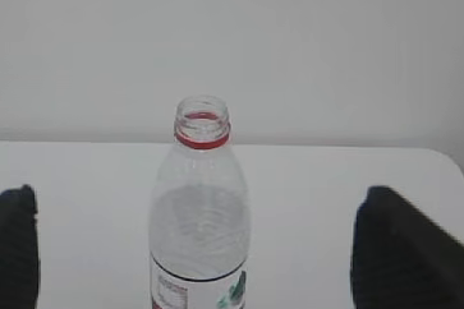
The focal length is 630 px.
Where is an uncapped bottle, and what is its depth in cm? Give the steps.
Pixel: (200, 262)
Edges: (148, 238), (249, 238)
Apparent span = 249 - 148 = 101 px
Real span: about 6.0 cm
Depth = focal length * real span / apparent span = 630 * 6.0 / 101 = 37.4 cm
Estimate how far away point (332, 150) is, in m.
0.683
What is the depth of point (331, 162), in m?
0.663
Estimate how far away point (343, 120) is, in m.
0.691
